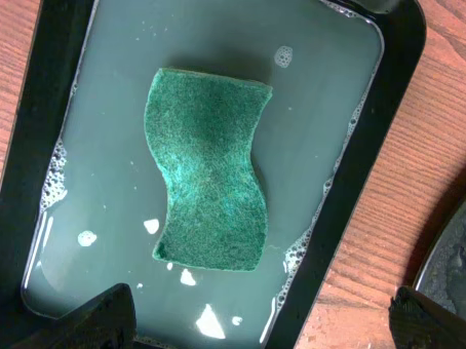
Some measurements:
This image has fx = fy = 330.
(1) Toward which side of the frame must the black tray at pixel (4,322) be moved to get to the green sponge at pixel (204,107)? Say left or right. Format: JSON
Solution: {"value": "right"}
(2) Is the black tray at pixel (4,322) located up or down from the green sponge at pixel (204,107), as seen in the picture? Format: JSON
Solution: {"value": "down"}
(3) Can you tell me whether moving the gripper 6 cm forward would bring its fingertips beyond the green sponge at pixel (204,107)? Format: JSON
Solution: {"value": false}
